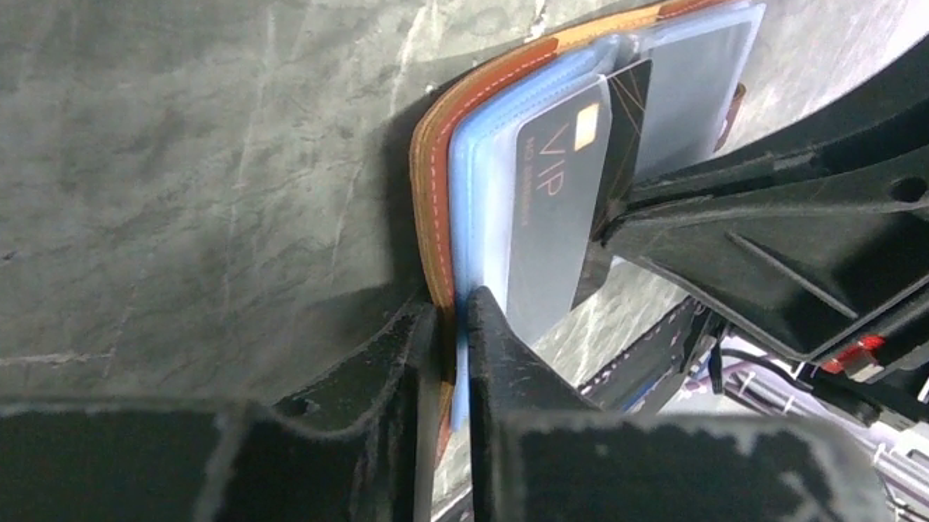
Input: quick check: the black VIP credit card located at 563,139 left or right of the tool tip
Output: Right.
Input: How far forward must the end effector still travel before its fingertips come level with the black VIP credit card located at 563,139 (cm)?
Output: Roughly 2.7 cm.
